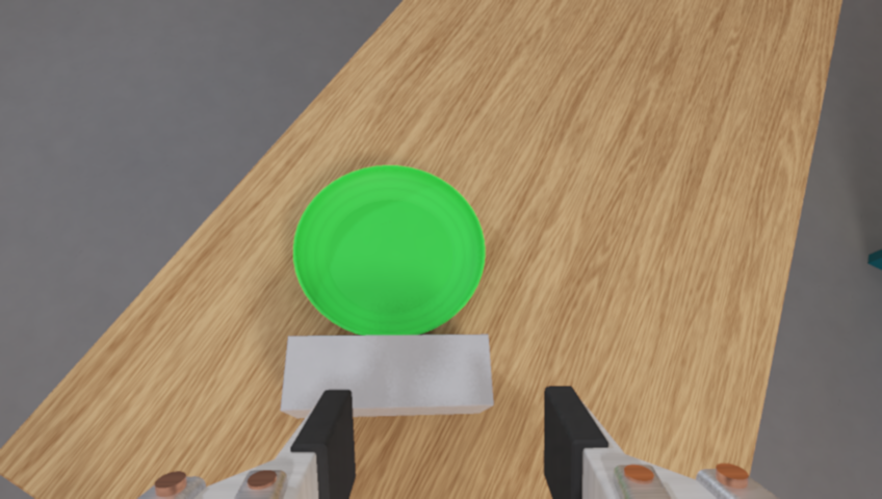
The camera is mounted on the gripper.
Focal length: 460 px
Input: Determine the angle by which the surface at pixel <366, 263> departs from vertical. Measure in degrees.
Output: 90 deg
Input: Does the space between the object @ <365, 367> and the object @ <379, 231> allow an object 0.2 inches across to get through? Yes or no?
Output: Yes
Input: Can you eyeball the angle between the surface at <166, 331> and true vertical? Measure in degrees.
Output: 90 deg
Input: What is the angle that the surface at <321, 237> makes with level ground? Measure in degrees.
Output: 21 deg
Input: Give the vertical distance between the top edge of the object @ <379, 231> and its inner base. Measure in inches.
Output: 0.8 inches
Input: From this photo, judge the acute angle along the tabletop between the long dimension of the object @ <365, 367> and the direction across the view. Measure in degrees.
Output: 2 deg
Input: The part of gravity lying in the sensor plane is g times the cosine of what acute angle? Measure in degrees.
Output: 65 deg
